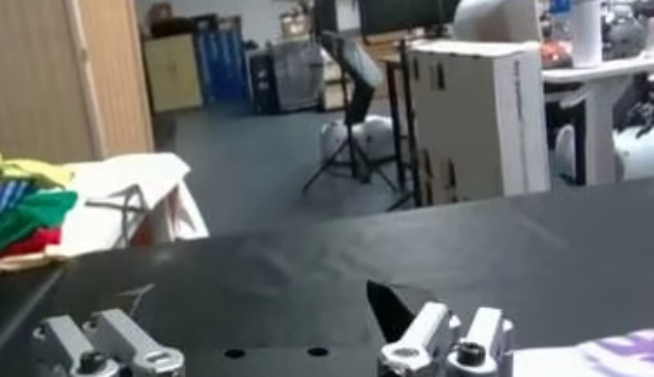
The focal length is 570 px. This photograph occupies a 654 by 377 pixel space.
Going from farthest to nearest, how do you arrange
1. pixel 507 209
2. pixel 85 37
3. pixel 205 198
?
pixel 205 198 > pixel 85 37 > pixel 507 209

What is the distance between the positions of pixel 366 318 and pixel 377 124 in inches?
134.90

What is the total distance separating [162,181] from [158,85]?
22.975ft

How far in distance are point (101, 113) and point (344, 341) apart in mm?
1916

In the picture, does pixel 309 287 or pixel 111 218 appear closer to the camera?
pixel 309 287

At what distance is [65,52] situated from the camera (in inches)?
77.83

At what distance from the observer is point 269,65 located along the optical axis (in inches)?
265.28

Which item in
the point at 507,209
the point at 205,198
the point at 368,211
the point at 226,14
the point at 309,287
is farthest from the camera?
the point at 226,14

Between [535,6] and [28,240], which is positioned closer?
[28,240]

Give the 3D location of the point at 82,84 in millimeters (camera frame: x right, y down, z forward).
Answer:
(-916, -388, 2008)

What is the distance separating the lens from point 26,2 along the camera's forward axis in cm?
191.6

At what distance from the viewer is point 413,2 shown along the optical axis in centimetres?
218.8

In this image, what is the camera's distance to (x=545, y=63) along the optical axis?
1.586m

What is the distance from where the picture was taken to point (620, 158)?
281.0 centimetres

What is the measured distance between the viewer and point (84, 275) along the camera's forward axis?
2.003ft

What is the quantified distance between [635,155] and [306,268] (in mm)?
2649

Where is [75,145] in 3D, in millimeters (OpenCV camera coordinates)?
(-971, -165, 2078)

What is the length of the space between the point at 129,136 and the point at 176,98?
18.221ft

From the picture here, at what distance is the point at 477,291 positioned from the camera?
1.638 ft

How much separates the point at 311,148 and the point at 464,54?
3086 mm

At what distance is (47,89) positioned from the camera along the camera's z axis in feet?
6.604

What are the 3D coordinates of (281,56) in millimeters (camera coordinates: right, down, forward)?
(-521, -1483, 6342)

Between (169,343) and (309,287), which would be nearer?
(169,343)
